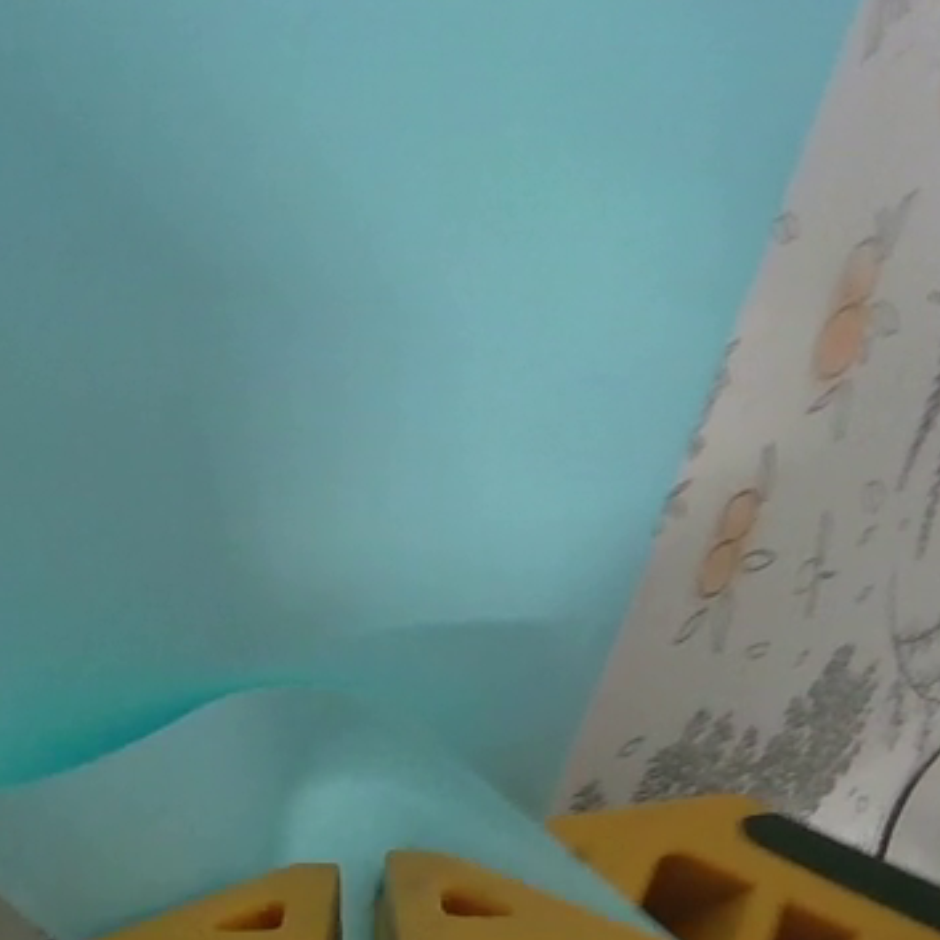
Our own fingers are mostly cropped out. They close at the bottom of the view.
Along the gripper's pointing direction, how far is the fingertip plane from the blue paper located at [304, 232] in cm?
Around 1.4 cm.
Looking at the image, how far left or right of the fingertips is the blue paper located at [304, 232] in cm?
0.5 cm to the left.
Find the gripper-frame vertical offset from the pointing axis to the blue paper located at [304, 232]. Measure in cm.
5.7 cm up.
